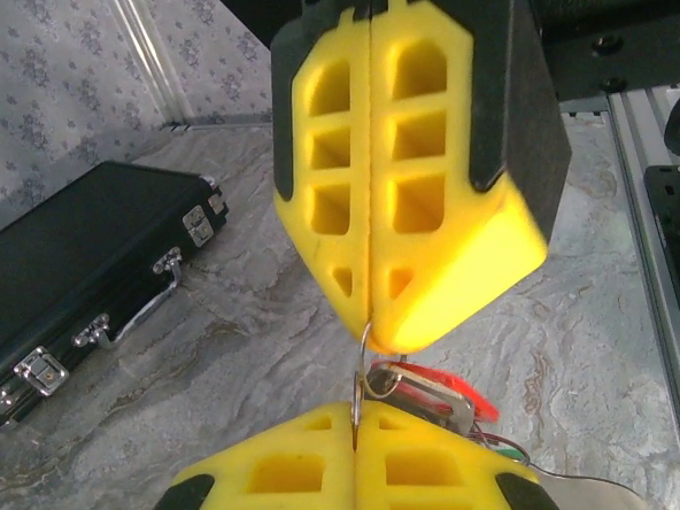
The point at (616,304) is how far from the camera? 35.6cm.
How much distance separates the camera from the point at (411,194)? 8.4cm.
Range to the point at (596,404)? 30.0cm.
